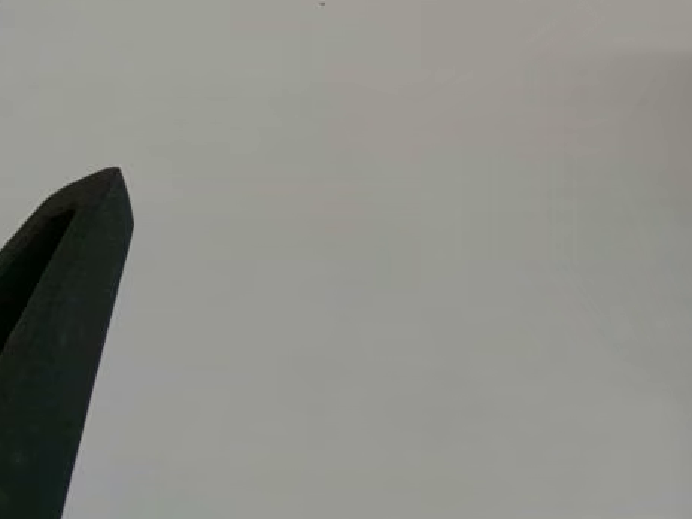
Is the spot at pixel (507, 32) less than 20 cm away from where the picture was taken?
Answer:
no
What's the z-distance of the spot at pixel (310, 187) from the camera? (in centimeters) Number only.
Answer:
41.5
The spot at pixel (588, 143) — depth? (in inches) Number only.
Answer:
16.9
